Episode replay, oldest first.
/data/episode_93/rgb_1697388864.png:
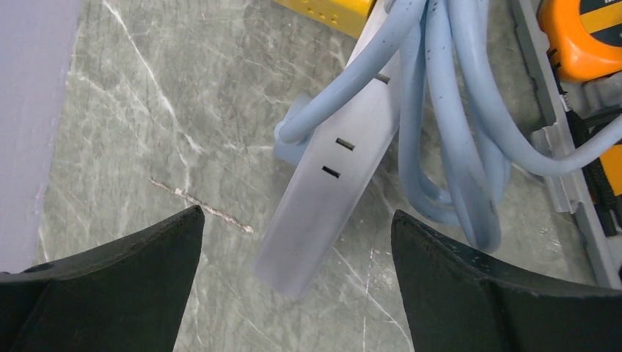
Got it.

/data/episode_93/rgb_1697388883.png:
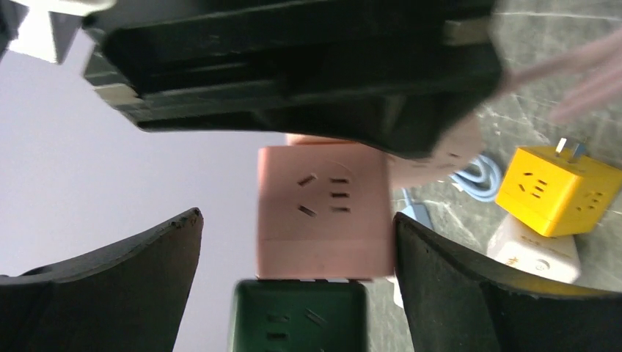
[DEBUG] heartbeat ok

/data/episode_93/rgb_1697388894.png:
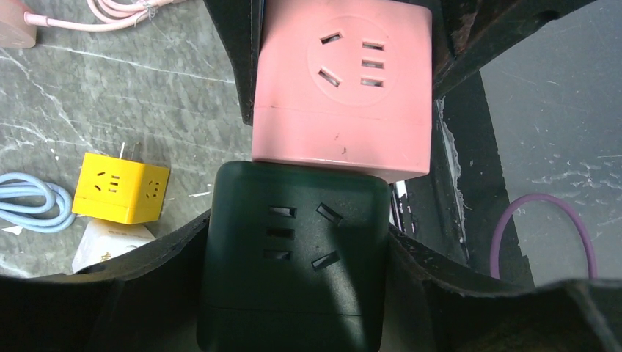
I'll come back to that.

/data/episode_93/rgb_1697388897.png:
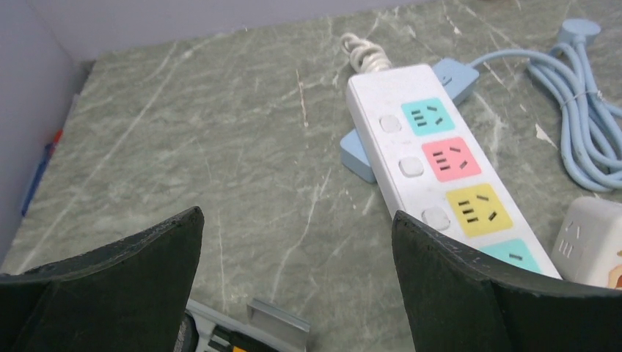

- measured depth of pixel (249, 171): 30.7 cm
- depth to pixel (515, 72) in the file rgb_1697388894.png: 35.0 cm
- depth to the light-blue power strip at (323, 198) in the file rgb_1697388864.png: 13.5 cm
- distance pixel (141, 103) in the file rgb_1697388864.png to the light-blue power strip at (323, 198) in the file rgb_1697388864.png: 21.0 cm
